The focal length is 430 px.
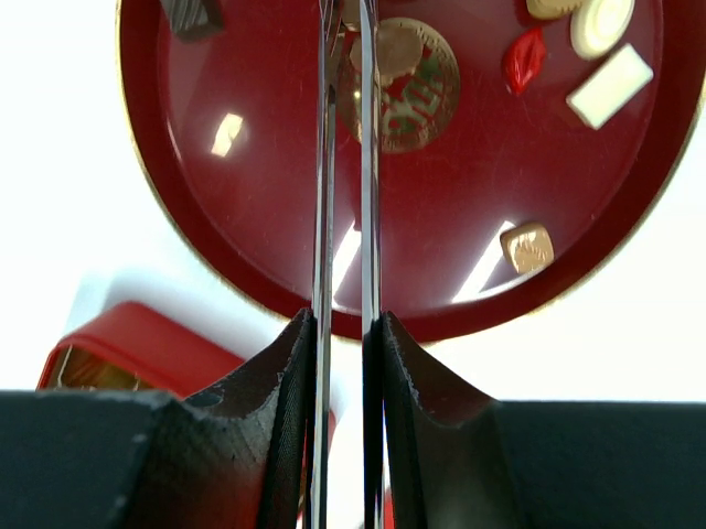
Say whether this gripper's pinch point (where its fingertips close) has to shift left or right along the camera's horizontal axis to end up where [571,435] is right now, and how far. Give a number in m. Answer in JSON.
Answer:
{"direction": "right", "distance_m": 0.019}

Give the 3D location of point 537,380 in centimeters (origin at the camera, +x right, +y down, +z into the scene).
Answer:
(12.3, 7.9, 29.0)

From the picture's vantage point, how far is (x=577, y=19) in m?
0.22

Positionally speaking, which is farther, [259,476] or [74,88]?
[74,88]

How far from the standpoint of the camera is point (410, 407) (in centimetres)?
7.4

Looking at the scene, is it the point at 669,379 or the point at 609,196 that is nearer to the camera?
the point at 609,196

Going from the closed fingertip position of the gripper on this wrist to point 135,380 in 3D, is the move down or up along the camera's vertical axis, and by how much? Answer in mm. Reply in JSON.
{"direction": "down", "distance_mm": 62}

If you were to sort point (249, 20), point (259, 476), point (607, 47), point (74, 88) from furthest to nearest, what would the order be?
point (74, 88), point (249, 20), point (607, 47), point (259, 476)

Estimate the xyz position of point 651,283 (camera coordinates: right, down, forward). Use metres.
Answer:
(0.183, 0.012, 0.263)

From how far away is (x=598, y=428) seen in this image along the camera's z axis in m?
0.03

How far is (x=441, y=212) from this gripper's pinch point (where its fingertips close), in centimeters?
13.1

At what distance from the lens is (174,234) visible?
28.2 centimetres

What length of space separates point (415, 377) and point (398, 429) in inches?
0.43

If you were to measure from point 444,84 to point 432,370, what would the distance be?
0.19 meters

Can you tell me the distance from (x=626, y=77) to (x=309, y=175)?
17.4cm

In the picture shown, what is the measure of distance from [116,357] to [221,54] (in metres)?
0.18

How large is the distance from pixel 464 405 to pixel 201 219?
0.23 m

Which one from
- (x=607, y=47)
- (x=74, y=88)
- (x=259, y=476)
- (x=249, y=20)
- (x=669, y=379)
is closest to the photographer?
(x=259, y=476)

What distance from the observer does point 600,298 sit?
269 mm

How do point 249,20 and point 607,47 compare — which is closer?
point 607,47

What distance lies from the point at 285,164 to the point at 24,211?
183 millimetres

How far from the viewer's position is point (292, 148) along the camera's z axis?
0.26 meters

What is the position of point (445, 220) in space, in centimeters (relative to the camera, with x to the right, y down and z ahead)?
(5.4, -2.6, 26.0)

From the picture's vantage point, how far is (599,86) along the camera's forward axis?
0.22 meters

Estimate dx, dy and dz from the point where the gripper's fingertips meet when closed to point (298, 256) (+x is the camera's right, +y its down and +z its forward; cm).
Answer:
(-3.3, -2.3, 12.5)

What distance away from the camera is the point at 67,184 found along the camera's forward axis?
27.8 cm

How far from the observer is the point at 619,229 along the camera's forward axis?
23.7cm
